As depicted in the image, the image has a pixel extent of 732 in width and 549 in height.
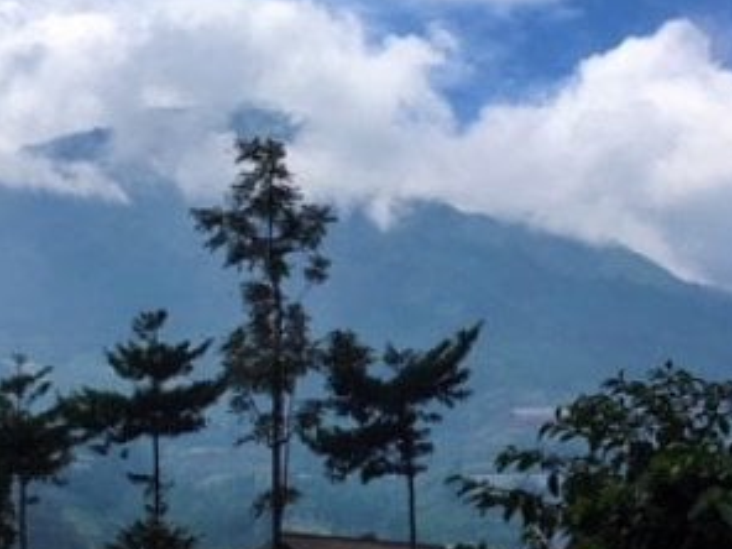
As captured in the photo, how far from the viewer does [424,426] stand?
41.0 meters

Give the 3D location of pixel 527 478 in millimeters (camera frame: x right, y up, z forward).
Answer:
(499, -630, 4735)

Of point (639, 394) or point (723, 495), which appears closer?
point (723, 495)

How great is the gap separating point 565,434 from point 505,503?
0.25 metres

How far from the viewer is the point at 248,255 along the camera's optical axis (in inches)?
1539

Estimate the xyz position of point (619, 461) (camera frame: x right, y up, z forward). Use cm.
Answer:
(66, -49, 398)

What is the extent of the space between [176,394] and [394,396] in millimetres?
5482

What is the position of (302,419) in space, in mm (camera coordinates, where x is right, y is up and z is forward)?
(-1557, -3593, 38485)

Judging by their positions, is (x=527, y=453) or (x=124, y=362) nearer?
(x=527, y=453)

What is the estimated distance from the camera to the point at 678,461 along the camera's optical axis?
3.36 metres

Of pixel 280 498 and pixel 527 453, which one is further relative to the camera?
pixel 280 498

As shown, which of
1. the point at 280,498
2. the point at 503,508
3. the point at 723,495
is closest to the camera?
the point at 723,495

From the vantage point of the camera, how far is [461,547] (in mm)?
4690

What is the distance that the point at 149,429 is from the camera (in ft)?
129

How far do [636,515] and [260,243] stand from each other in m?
35.8

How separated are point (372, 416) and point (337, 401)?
0.97 metres

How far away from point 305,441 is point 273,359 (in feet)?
7.47

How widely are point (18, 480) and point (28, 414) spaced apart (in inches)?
69.7

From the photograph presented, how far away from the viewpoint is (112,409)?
129ft

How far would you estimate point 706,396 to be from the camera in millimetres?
4166

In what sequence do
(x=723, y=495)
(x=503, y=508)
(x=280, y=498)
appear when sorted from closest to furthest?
(x=723, y=495)
(x=503, y=508)
(x=280, y=498)

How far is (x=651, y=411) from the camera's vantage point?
13.4 feet

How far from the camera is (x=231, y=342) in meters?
38.0
